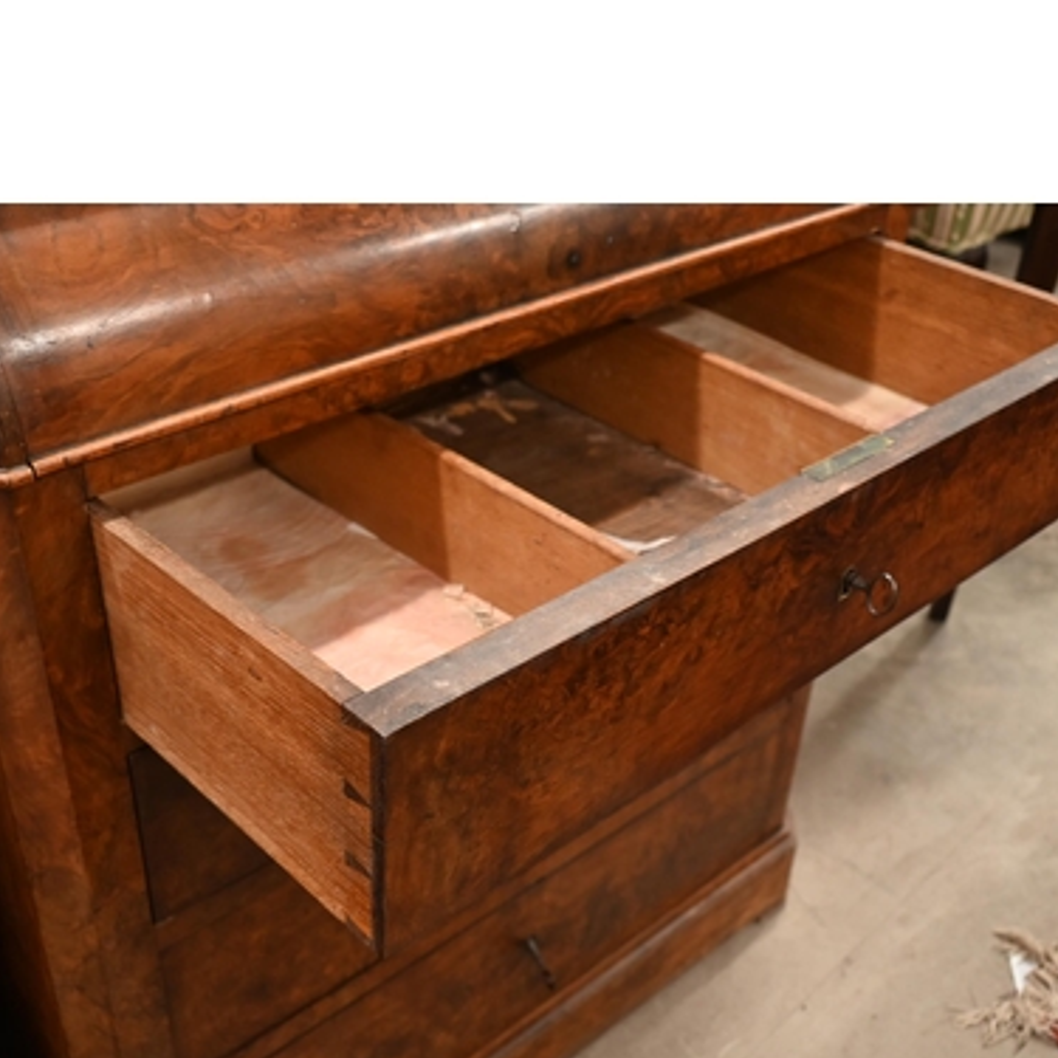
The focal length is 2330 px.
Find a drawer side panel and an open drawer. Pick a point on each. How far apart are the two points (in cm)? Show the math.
Drawer side panel: pixel (244, 723), depth ≈ 156.8 cm
Open drawer: pixel (585, 562), depth ≈ 168.3 cm
Difference in the image plane ≈ 26.1 cm
Depth difference = 168.3 − 156.8 = 11.5 cm
Total distance = √(difference in the image plane² + depth difference²) = √(26.1² + 11.5²) = 28.5 cm
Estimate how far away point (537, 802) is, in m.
1.586
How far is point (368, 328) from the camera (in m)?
1.720
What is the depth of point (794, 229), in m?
1.984
